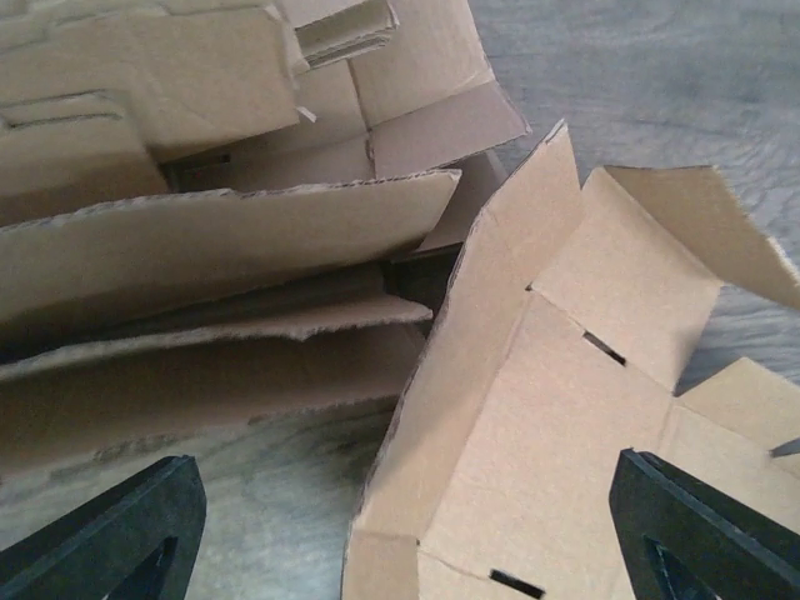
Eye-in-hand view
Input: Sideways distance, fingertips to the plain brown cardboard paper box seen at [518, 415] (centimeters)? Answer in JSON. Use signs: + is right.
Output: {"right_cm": 4.9}
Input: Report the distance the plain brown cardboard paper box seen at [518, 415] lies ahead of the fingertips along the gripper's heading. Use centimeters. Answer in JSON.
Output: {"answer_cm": 10.4}
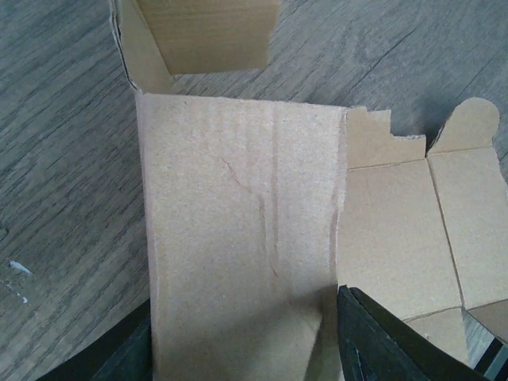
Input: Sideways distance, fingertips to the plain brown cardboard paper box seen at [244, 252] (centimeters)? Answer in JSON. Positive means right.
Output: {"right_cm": -0.4}
